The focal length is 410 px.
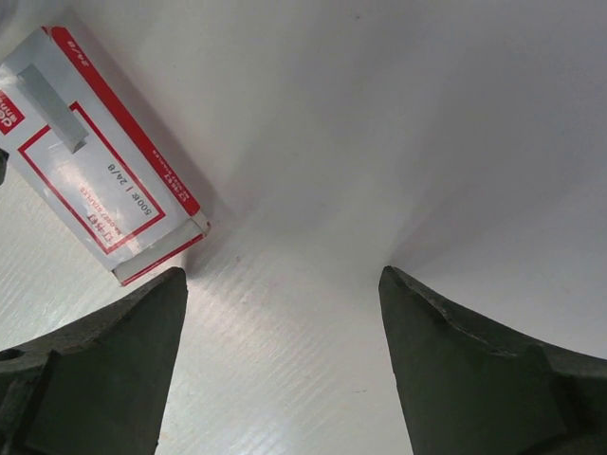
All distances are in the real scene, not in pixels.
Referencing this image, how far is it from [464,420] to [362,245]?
0.07 m

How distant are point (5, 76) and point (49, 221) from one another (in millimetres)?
51

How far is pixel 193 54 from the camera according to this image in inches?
4.82

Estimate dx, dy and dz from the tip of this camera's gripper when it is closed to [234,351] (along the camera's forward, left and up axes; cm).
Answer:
(1.5, 2.0, -3.3)

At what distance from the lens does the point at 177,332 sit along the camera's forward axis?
0.436 ft

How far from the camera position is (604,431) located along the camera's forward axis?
0.05 meters

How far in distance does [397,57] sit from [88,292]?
13.9cm

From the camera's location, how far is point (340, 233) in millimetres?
145

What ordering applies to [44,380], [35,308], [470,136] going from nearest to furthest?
[44,380] → [470,136] → [35,308]

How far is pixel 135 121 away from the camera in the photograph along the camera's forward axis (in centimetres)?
12.5

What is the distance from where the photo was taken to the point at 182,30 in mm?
120

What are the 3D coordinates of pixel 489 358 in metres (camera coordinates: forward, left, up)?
(0.072, -0.033, -0.023)

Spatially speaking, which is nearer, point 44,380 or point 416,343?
point 44,380

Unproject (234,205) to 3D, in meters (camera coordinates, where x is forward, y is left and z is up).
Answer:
(0.141, 0.024, 0.008)

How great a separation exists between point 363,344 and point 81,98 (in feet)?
0.43

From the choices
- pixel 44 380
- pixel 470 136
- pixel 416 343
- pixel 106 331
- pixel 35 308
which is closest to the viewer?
pixel 44 380

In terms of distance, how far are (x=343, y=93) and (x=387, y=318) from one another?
0.247 ft

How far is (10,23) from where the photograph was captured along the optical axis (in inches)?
4.68

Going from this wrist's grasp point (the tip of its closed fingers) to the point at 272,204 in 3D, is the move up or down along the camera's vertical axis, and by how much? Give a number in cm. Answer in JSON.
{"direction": "up", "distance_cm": 2.5}

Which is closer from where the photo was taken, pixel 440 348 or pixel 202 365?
pixel 440 348

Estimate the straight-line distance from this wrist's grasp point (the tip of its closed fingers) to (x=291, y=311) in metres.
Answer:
0.02

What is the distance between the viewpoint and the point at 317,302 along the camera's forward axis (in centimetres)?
15.6

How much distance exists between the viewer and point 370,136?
0.433ft

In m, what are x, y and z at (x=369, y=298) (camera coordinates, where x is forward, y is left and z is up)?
(0.155, -0.025, -0.027)

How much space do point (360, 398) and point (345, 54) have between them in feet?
0.44

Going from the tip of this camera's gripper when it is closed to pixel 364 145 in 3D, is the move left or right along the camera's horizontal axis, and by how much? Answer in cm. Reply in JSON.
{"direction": "right", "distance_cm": 2.8}

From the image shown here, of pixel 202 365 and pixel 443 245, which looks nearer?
pixel 443 245
